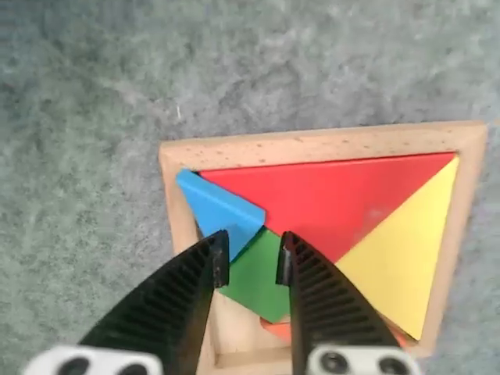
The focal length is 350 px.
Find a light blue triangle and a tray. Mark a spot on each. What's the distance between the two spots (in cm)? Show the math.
Light blue triangle: pixel (219, 206), depth ~ 13.6 cm
Tray: pixel (312, 144), depth ~ 13.5 cm
Offset across the image ~ 4.3 cm
Depth offset = 13.6 - 13.5 = 0.1 cm
Distance = sqrt(offset across the image**2 + depth offset**2) = sqrt(4.3**2 + 0.1**2) = 4.3 cm
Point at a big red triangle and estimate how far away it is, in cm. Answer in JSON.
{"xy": [328, 203], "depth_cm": 14.5}
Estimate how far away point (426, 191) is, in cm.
14.6
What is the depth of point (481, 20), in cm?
13.3
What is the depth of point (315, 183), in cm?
14.1
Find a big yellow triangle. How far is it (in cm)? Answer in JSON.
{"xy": [398, 266], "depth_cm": 16.1}
